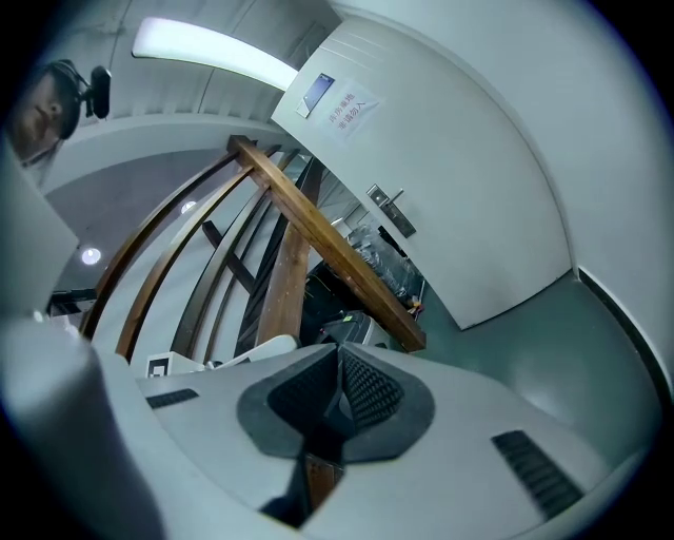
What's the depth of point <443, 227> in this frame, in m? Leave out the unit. 0.750
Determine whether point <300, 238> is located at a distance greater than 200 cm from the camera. no
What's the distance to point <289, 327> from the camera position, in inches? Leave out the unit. 29.4
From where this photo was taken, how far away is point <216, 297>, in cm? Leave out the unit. 172.0
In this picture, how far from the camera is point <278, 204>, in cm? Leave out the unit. 109.4
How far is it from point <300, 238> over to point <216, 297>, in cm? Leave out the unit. 152.8
